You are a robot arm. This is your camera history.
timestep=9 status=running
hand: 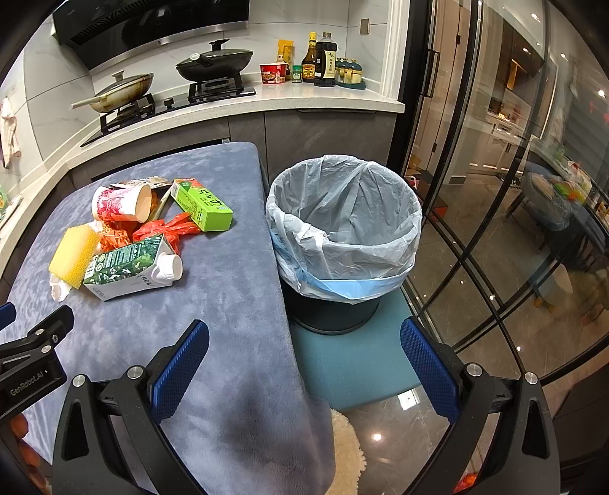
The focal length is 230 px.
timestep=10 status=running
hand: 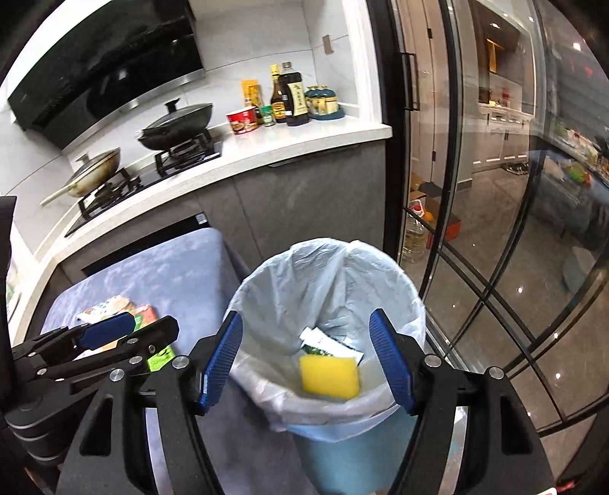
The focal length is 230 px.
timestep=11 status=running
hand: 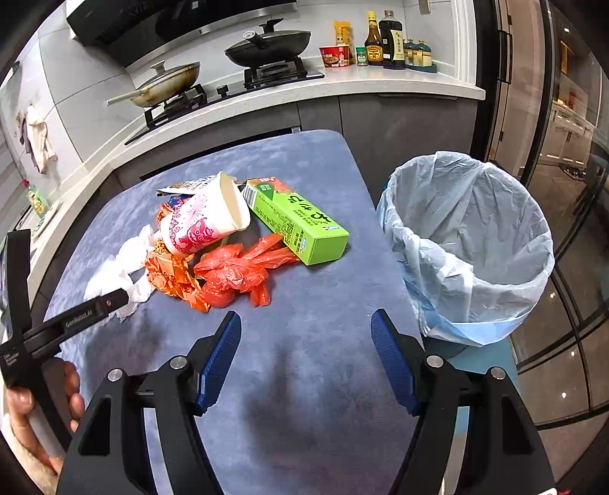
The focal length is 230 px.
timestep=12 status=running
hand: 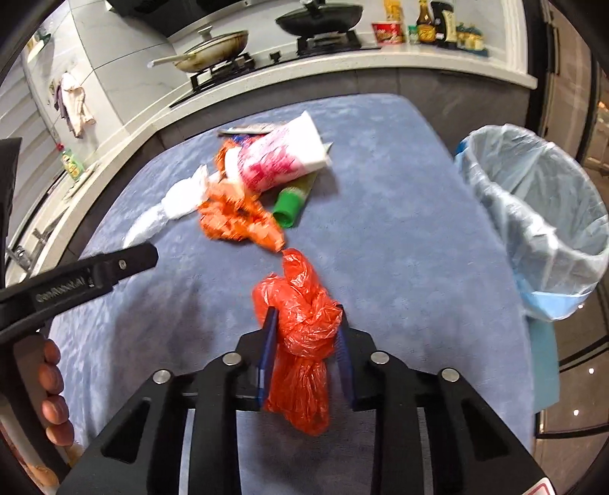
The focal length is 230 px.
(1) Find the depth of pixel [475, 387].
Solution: 9.3 cm.
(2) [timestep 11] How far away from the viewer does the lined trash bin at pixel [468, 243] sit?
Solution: 37.5 cm.
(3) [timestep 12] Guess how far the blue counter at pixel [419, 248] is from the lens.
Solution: 15.6 cm.
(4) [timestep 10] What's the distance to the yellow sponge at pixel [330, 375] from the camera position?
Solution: 37.4 cm.
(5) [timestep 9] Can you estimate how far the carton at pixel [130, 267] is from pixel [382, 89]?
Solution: 101.9 cm.
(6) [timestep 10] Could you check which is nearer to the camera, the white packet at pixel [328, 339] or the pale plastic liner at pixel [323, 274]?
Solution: The pale plastic liner.
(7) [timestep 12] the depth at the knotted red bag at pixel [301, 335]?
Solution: 10.5 cm.
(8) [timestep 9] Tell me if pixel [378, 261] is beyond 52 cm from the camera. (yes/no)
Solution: No.
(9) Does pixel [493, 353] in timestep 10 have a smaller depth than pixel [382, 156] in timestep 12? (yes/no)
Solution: No.
